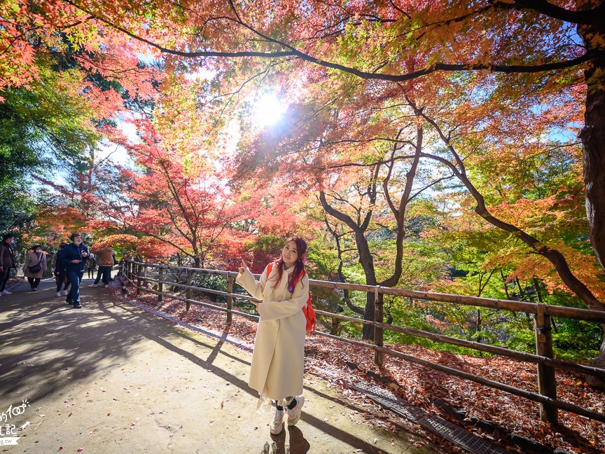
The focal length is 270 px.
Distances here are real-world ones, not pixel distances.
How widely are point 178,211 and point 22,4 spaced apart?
17.3 ft

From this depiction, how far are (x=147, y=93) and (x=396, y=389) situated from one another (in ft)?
23.8

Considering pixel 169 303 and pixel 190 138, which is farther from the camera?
pixel 169 303

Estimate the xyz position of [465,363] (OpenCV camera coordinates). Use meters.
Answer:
(2.74, 2.34, 4.76)

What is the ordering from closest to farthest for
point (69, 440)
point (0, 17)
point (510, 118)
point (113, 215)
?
point (69, 440)
point (0, 17)
point (510, 118)
point (113, 215)

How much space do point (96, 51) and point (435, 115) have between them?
728 centimetres

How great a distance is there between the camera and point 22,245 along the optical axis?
1479 centimetres

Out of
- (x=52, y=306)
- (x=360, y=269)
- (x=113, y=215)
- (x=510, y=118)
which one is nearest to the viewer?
(x=510, y=118)

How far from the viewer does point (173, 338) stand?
485 cm

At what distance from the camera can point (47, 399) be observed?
106 inches

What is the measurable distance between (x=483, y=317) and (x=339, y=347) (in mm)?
7109

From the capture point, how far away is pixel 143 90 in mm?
5696

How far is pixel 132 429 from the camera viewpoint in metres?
2.36

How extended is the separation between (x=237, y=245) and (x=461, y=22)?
22.6 feet

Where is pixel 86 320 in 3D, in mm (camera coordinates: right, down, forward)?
(-4863, 2103, 5717)

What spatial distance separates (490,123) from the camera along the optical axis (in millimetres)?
5623

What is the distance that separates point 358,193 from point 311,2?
5.71 metres

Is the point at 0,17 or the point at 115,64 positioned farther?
the point at 115,64

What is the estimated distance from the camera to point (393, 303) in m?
9.73

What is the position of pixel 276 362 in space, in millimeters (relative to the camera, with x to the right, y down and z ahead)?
(-259, 1276, 2510)

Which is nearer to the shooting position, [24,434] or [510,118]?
[24,434]

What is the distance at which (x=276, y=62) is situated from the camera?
4.67m

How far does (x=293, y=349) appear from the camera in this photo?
8.38 feet
